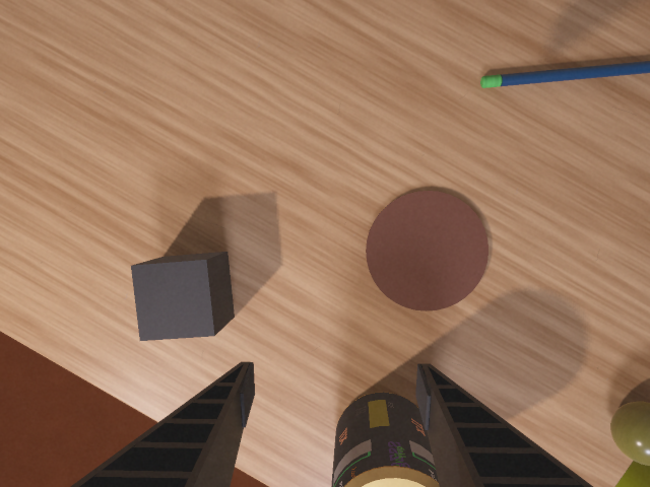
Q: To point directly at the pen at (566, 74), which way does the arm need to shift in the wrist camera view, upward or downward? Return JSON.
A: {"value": "up"}
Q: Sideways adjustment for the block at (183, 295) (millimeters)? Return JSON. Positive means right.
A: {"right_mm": -102}
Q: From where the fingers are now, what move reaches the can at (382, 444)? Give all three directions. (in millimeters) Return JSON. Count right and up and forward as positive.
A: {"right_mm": 29, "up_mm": -93, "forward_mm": 75}
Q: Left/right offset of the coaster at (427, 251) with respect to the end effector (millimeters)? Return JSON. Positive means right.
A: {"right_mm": 68}
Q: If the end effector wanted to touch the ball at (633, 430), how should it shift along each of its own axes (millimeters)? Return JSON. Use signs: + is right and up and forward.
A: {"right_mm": 206, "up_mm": -111, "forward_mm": 114}
